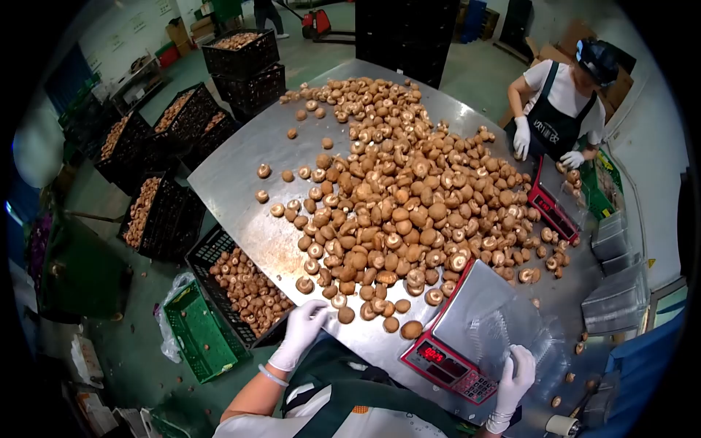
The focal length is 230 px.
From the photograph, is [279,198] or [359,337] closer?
[359,337]

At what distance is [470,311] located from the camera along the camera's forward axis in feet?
1.434

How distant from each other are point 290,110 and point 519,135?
102.5 centimetres

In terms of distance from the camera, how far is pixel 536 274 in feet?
1.778

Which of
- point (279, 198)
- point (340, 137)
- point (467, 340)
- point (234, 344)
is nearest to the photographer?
point (467, 340)

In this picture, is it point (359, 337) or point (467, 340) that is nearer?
point (467, 340)

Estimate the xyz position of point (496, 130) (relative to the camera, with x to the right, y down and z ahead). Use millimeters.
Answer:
(697, -452, 850)

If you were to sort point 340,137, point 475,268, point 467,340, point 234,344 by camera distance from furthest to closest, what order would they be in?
point 234,344
point 340,137
point 475,268
point 467,340

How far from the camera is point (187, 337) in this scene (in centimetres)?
114.5

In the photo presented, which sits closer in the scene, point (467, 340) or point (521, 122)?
point (467, 340)

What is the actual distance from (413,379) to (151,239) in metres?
1.557

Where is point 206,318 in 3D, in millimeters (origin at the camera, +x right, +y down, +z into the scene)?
(-1066, 690, 1293)

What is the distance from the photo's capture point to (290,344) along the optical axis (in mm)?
386

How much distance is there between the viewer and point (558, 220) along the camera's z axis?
2.073 ft

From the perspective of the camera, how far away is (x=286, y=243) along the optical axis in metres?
0.630

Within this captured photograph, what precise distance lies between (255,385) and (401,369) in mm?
357

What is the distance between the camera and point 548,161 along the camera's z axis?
726mm

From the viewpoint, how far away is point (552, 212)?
62.5 cm

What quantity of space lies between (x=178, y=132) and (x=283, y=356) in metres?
1.672

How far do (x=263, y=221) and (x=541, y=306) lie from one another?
99.4cm

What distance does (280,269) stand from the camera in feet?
1.974

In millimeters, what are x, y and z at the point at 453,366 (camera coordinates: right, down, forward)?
(248, 344, 424)

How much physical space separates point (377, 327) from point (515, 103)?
112.8cm
